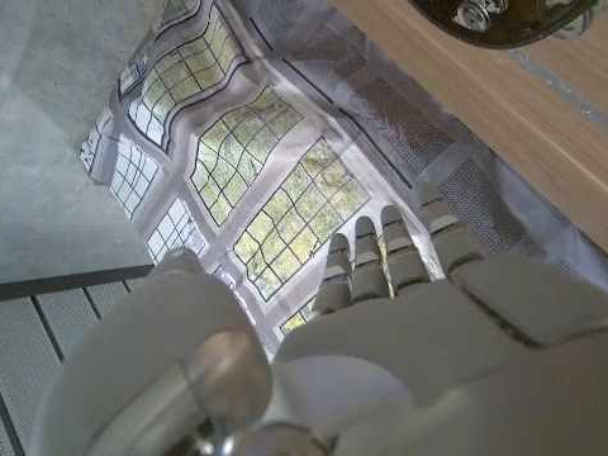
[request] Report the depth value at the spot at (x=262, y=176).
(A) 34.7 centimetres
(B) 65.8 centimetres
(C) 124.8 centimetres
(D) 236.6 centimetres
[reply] B
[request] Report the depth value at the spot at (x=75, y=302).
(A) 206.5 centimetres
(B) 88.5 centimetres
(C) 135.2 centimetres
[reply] C
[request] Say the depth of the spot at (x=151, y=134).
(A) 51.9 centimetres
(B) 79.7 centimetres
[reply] B
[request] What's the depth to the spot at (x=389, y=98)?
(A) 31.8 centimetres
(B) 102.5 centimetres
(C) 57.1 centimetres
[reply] C
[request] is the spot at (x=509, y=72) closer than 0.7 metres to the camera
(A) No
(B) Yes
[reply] B
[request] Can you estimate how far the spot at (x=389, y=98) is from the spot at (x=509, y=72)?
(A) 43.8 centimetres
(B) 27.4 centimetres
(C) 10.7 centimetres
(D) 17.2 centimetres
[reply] B
